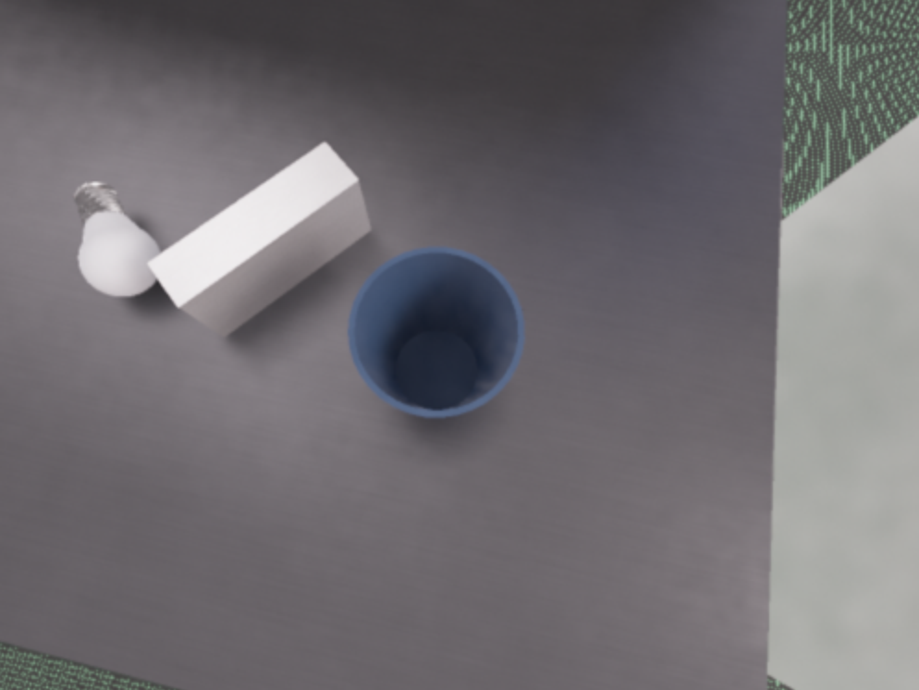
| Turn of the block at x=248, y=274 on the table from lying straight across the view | 40 deg |
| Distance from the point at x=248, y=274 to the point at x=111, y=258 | 88 millimetres |
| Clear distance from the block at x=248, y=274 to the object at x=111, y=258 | 23 millimetres |
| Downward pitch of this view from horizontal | 76 deg |
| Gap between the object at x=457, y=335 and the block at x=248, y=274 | 69 millimetres |
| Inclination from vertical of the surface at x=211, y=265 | 90 deg |
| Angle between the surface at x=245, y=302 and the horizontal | 90 deg |
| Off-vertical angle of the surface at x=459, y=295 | 7 deg |
